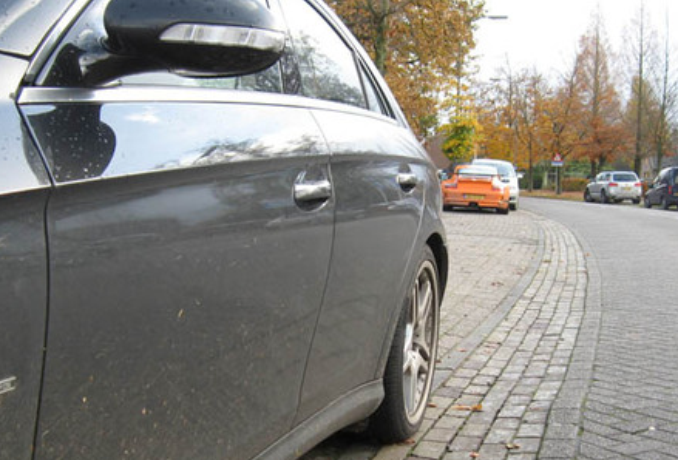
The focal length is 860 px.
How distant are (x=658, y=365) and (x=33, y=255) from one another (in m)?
4.73

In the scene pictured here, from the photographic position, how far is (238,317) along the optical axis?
2.04m

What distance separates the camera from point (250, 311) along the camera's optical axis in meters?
2.10

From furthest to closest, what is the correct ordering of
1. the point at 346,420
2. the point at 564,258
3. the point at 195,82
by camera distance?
the point at 564,258
the point at 346,420
the point at 195,82

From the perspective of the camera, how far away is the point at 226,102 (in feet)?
7.22

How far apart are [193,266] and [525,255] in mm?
11963

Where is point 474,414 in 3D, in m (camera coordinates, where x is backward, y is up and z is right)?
(-4.28, -0.93, 0.68)

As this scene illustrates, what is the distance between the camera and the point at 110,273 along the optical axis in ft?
5.17

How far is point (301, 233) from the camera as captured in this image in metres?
2.39

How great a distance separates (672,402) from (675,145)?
58.9m

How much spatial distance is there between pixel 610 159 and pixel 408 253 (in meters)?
62.9

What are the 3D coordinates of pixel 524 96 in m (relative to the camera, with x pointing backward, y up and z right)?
(-63.84, 9.92, 13.77)

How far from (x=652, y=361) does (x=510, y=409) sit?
155cm

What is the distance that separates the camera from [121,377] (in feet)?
5.32

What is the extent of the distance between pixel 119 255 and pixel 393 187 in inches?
69.8

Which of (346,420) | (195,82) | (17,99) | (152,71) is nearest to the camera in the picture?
(17,99)

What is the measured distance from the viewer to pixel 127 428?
1666 mm

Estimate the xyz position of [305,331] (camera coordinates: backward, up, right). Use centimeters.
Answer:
(-247, -29, -10)

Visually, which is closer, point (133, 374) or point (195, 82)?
point (133, 374)

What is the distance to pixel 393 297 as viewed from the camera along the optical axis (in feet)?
10.8

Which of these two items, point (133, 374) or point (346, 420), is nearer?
point (133, 374)

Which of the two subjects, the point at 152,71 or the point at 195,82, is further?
the point at 195,82

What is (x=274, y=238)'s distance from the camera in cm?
222
